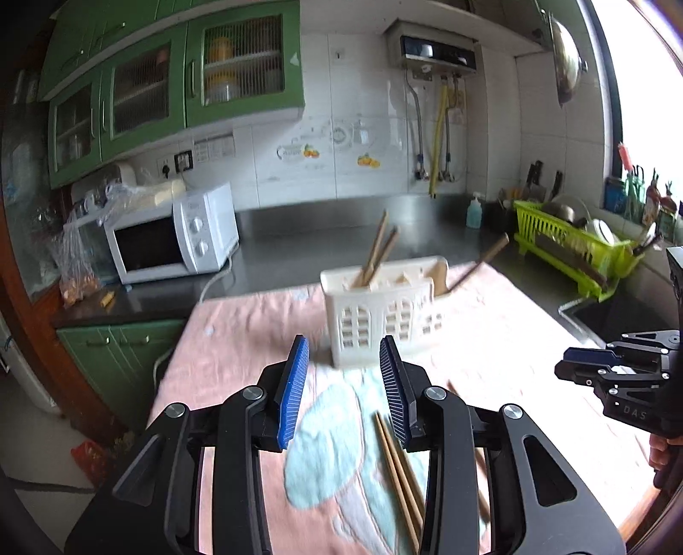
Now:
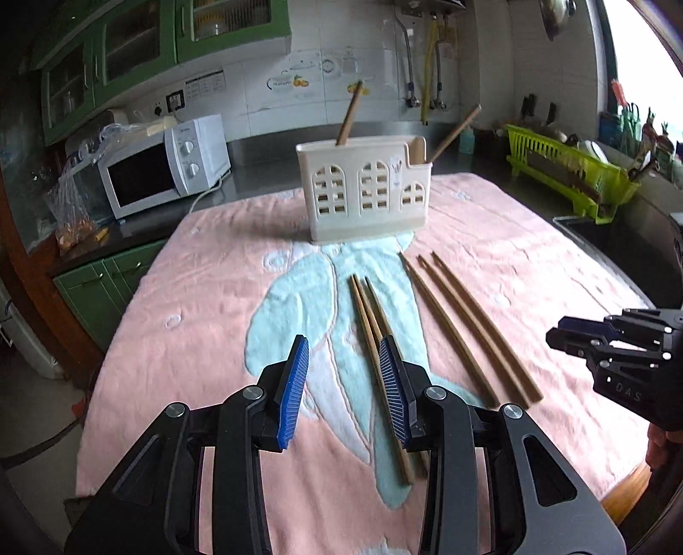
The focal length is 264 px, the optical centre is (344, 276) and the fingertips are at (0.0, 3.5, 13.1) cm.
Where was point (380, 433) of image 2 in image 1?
[402, 548]
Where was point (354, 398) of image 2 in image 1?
[382, 524]
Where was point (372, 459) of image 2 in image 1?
out of view
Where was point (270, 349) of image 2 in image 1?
[307, 484]
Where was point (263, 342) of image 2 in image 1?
[300, 478]
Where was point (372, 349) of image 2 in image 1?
[396, 486]
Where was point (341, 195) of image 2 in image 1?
[366, 331]
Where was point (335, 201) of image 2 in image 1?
[359, 336]
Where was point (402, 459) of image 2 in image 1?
out of view
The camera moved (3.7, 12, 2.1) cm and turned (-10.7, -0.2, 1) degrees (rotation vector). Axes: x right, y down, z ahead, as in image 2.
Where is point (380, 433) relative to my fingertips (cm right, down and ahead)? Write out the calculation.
Match in image 1: (402, 548)
Lens distortion: too large to triangulate
Estimated depth: about 17.7 cm
Right of the camera: about 2.8 cm
Down from the camera: about 12.2 cm
From the fingertips = (right, down, depth) - fingertips = (2.8, 12.2, 17.7) - (0.0, 3.5, 13.1) = (2.8, 8.7, 4.6) cm
Between the fingers? no
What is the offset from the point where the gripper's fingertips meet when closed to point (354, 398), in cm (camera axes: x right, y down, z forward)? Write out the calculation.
Match in image 1: (382, 524)
Lens distortion: too large to triangulate
Estimated depth: about 20.4 cm
Right of the camera: about 0.9 cm
Down from the camera: about 10.3 cm
From the fingertips = (right, down, depth) - fingertips = (0.9, 10.3, 20.4) - (0.0, 3.5, 13.1) = (0.9, 6.8, 7.3) cm
Between the fingers? no
